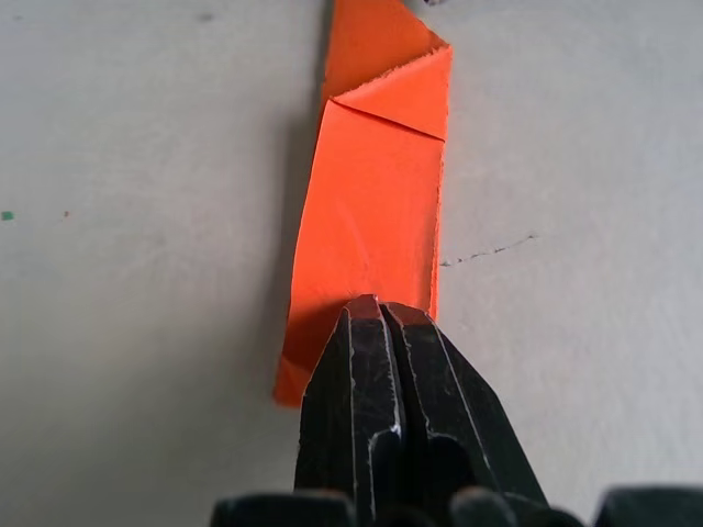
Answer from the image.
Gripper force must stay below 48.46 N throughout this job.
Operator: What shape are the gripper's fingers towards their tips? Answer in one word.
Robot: Tapered
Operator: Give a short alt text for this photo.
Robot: Black gripper over a folded orange strip
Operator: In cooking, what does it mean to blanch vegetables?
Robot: Boil them briefly, then cool in ice water
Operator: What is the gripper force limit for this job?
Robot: The gripper force must stay below 48.46 N.
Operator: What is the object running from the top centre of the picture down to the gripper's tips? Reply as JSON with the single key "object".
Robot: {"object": "folded orange strip, probably paper or card"}
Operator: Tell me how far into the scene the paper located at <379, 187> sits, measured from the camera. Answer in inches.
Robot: 4.6
